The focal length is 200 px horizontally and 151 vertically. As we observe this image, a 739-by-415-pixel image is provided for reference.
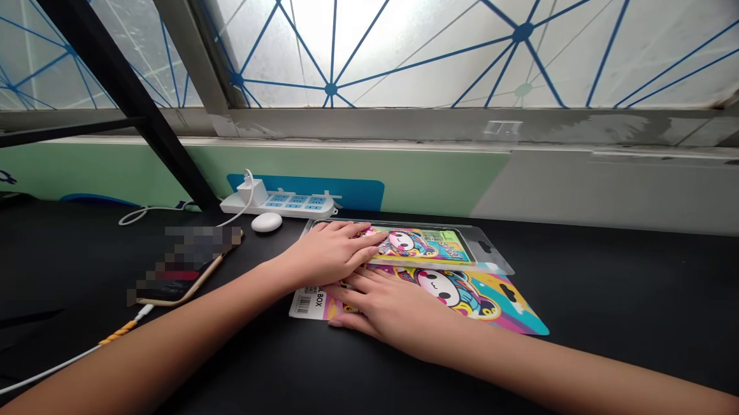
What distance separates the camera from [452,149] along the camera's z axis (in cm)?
36.1

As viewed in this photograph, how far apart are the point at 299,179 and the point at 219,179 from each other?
0.18 meters

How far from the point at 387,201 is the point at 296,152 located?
0.750 feet

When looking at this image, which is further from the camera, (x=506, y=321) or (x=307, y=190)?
(x=307, y=190)

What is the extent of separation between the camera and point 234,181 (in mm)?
409

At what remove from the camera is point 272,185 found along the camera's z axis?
1.380 feet

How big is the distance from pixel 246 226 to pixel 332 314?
0.25m

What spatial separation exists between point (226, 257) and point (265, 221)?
0.10m

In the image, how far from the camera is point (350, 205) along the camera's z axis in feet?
1.50

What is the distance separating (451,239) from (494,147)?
0.21 m

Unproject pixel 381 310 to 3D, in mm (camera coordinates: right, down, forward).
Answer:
(11, 138, 204)

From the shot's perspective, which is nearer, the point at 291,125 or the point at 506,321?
the point at 506,321

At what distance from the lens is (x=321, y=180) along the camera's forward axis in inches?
16.43

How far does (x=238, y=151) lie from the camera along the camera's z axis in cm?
35.6

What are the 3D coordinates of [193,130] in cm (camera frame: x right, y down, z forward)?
(-42.4, -24.8, 43.0)

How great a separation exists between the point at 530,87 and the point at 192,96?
0.63 meters

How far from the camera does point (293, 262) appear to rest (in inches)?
8.40

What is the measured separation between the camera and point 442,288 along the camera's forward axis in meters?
0.28

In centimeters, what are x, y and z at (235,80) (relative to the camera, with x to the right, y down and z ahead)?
(-24.0, -30.3, 33.2)

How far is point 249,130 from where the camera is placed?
39.0 centimetres
